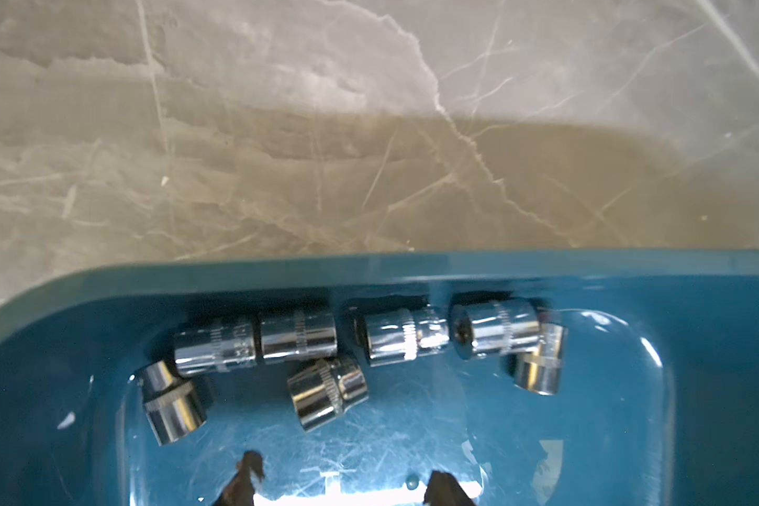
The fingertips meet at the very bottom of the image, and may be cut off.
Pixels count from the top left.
What left-right shift would put the TCP in line with the storage box @ (x=730, y=370)? Report lengths in centimeters. right by 14.4 centimeters
In the gripper's frame of reference, is the storage box @ (x=730, y=370) up or down from the jaws' axis, and how much? Report lengths in centimeters. up by 0.7 centimeters
tcp to the storage box @ (x=730, y=370) along the approach axis, how far
Report lengths in centimeters. roughly 4.0 centimeters
